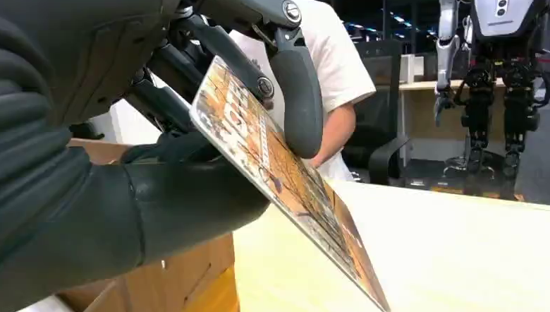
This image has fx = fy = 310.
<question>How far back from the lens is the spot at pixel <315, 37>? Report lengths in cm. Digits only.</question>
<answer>74.9</answer>
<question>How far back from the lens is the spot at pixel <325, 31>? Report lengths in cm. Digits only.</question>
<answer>74.8</answer>
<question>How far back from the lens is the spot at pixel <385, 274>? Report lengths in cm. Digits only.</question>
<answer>29.7</answer>
